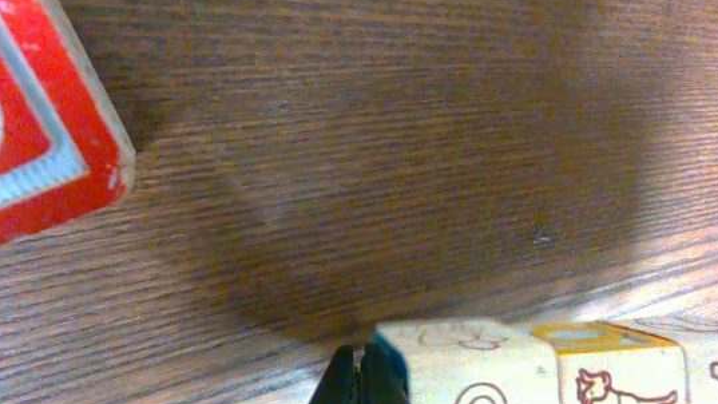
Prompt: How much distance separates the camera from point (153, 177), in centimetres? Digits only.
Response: 7.9

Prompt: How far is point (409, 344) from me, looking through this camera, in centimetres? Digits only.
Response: 8.9

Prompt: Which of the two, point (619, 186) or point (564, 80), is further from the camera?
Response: point (619, 186)

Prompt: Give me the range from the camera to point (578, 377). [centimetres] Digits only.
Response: 8.6

